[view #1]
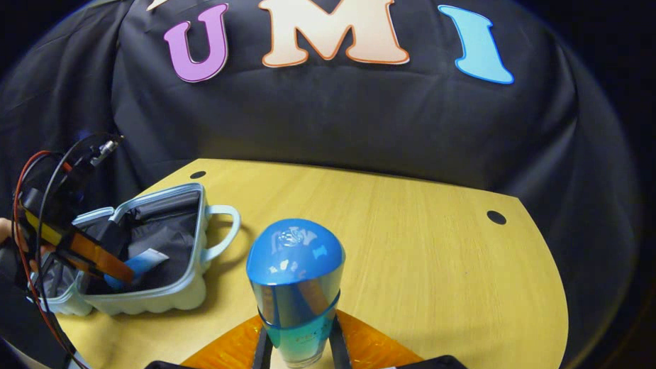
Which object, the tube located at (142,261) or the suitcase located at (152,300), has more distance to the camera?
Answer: tube
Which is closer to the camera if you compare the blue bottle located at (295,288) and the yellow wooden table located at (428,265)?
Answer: blue bottle
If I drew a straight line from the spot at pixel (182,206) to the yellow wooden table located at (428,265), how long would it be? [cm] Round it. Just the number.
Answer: 51
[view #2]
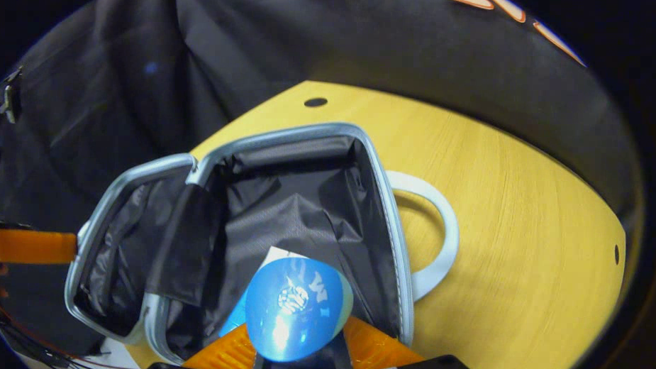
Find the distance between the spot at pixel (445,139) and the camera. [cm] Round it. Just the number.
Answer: 39
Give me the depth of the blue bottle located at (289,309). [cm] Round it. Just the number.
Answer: 8
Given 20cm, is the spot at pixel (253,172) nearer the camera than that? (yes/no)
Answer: no
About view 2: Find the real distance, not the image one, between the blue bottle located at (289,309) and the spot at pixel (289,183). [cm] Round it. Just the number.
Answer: 26
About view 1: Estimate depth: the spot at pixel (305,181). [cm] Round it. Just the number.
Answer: 62
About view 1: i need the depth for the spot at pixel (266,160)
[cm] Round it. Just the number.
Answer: 72
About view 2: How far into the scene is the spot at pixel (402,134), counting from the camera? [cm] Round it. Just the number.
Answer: 41
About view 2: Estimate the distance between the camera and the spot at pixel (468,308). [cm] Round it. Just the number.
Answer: 18
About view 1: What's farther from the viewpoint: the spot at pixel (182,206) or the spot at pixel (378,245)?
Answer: spot at pixel (182,206)
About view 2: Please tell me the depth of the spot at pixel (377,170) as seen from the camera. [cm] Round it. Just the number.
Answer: 24
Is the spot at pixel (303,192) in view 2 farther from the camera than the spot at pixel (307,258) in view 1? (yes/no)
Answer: yes
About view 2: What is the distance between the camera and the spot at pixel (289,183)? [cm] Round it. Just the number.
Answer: 33
